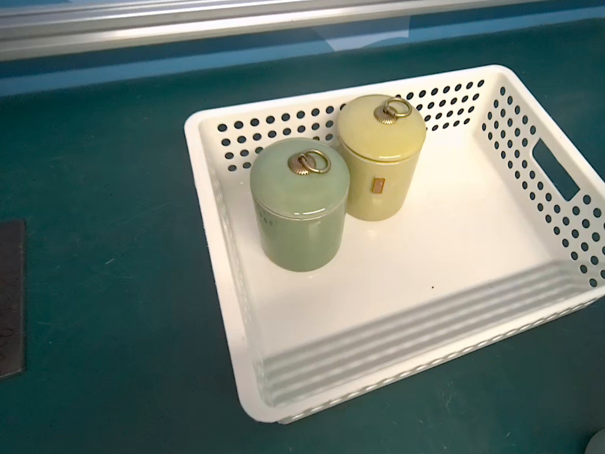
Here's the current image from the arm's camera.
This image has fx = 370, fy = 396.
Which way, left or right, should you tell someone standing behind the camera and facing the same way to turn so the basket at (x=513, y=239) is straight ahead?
Right

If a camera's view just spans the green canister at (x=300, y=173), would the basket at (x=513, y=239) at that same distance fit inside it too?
No

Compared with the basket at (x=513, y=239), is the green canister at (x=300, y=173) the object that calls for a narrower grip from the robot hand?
Yes

